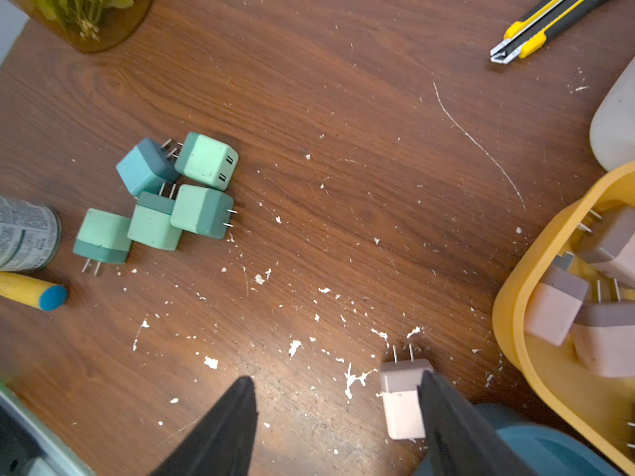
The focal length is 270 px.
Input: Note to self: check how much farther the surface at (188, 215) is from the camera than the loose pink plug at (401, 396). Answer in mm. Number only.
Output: 71
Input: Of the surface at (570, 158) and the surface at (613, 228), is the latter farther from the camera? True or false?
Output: false
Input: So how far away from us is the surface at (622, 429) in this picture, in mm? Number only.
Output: 186
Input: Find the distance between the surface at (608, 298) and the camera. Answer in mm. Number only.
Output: 199
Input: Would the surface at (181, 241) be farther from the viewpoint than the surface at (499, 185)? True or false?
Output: true
